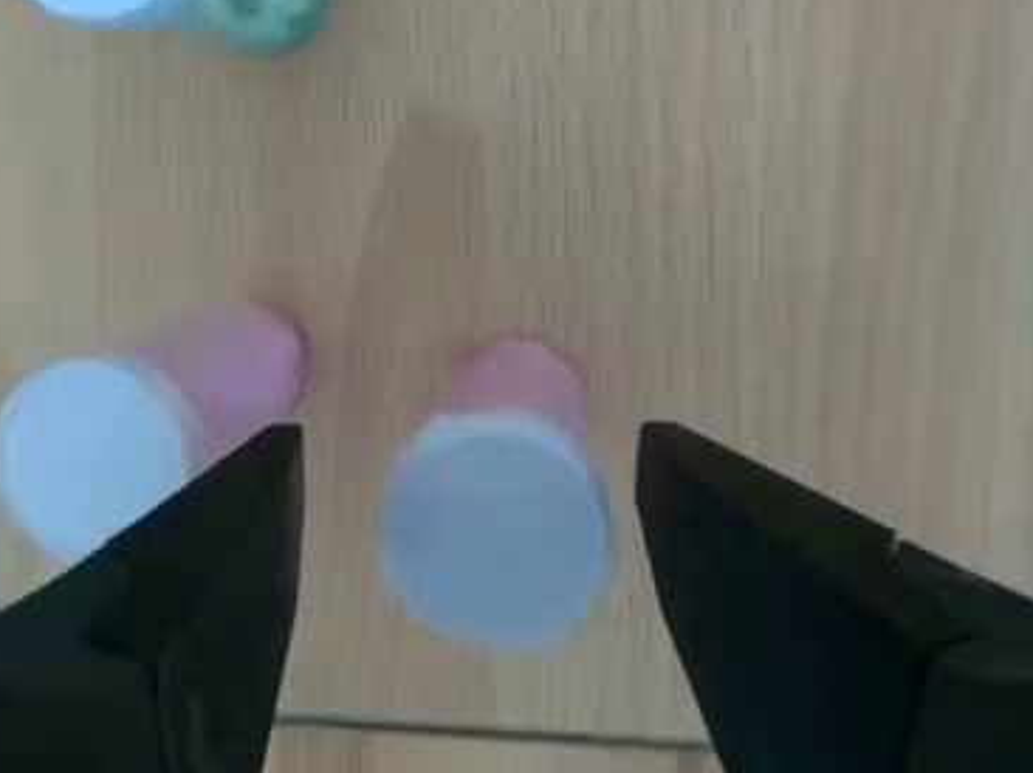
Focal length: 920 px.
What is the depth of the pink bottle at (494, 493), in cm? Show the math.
Physical size ≈ 2.4 cm
Endpoints: (385, 493), (602, 493)
Size in pixels = 602 - 385 = 217 px
Depth = focal length * physical size / size in pixels = 920 * 2.4 / 217 = 10.2 cm
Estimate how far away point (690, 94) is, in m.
0.15
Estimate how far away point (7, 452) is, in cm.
11.2
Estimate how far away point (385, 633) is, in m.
0.18
